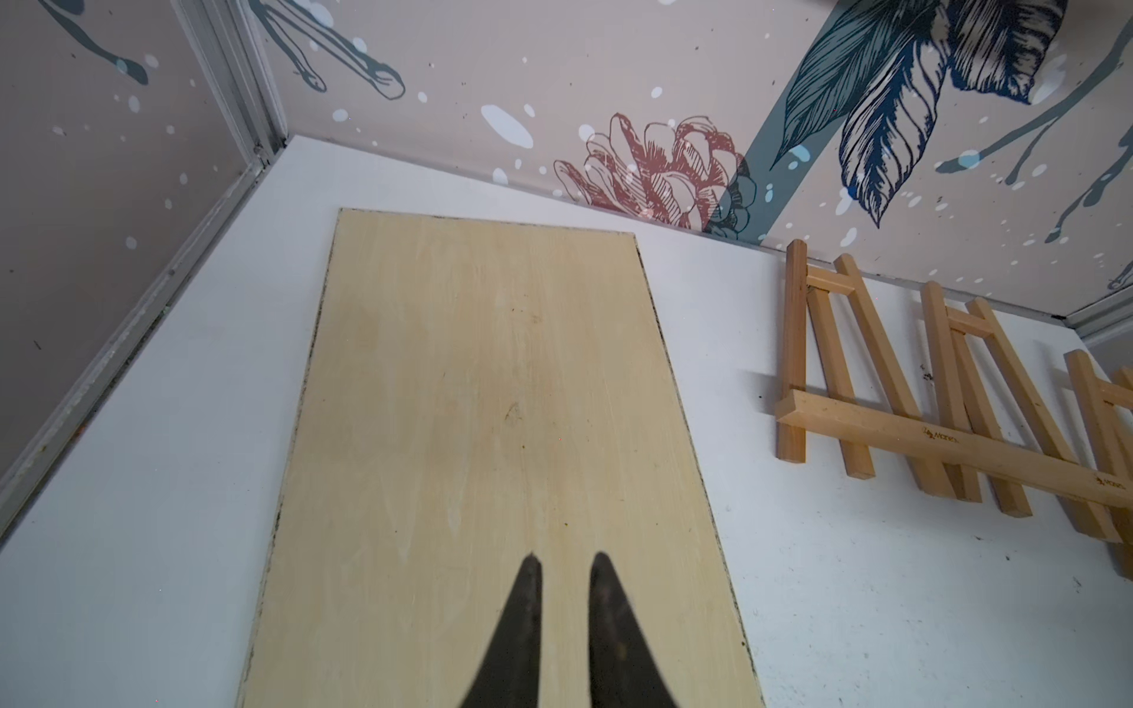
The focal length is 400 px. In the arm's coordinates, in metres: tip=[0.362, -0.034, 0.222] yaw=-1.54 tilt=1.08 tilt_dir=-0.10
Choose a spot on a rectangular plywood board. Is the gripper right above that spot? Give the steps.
Rectangular plywood board: at (493, 433)
Spot straight below the gripper: (488, 611)
Offset right in the image ≈ -0.010 m
Offset up in the image ≈ 0.107 m
Image right, in the arm's axes = (cos(yaw), sin(yaw)) = (cos(-1.54), sin(-1.54)) = (0.031, -1.000)
Image up, in the arm's axes = (-sin(yaw), cos(yaw)) = (1.000, 0.031)
Move = offset right × image right + offset up × image up = -0.010 × (0.031, -1.000) + 0.107 × (1.000, 0.031) = (0.107, 0.013) m
Goal = tip + move = (0.362, -0.034) + (0.107, 0.013) = (0.469, -0.021) m
Length of the move = √(0.107² + 0.013²) = 0.108 m
Lined up (within 0.02 m)? 0.108 ≥ 0.02, so no
